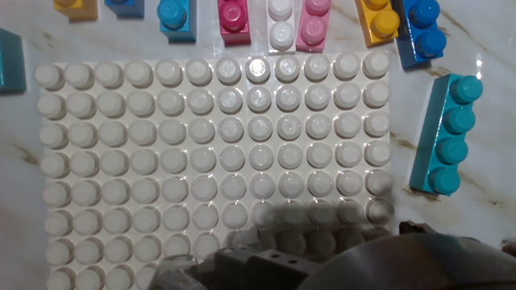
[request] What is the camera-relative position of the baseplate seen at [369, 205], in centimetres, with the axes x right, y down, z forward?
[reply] (11.6, 6.4, 39.8)
